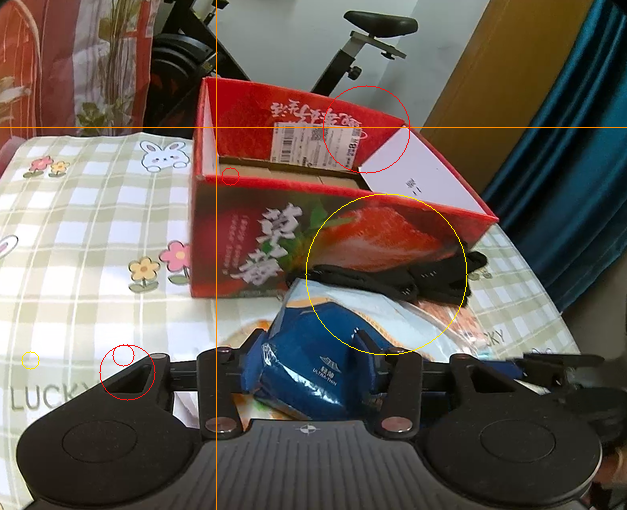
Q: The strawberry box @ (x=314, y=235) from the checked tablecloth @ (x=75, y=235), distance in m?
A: 0.25
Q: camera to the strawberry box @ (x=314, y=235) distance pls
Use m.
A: 0.23
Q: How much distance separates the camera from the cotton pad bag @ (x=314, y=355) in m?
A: 0.14
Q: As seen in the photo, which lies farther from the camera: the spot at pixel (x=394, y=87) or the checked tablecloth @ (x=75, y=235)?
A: spot at pixel (x=394, y=87)
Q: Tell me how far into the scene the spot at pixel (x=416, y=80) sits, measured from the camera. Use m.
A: 0.89
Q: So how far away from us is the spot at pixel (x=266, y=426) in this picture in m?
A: 0.06
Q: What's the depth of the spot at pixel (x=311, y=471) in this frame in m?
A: 0.05
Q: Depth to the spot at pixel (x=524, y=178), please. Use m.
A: 0.79
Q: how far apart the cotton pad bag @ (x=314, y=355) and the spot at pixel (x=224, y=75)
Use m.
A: 1.03
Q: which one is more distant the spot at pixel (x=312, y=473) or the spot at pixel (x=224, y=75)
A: spot at pixel (x=224, y=75)
